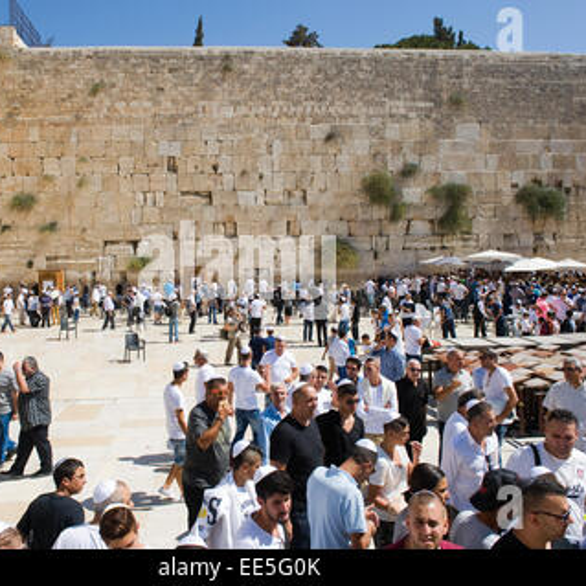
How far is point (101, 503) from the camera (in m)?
2.469
